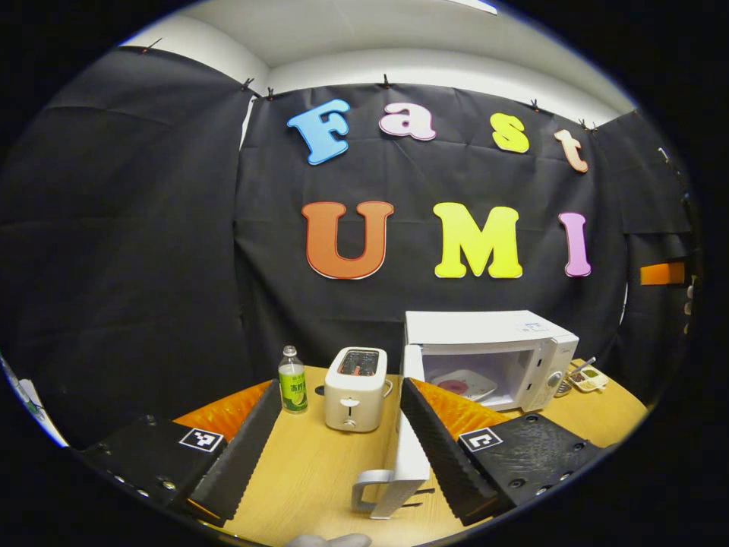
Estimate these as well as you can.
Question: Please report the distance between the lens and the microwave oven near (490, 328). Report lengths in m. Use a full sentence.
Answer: From the lens, the microwave oven near (490, 328) is about 0.481 meters away.

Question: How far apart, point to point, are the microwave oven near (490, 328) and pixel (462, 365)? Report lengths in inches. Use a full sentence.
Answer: A string stretched from the microwave oven near (490, 328) to pixel (462, 365) would measure 7.5 inches.

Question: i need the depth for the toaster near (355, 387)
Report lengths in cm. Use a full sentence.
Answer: The toaster near (355, 387) appears at a camera distance of 39.6 centimeters.

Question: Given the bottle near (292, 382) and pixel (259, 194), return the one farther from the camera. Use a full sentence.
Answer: Between the bottle near (292, 382) and pixel (259, 194), the more distant from the lens is pixel (259, 194).

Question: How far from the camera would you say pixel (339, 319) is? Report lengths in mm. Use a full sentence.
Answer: From where the picture was taken, pixel (339, 319) is about 777 millimeters away.

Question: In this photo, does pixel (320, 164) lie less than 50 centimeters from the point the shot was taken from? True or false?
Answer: false

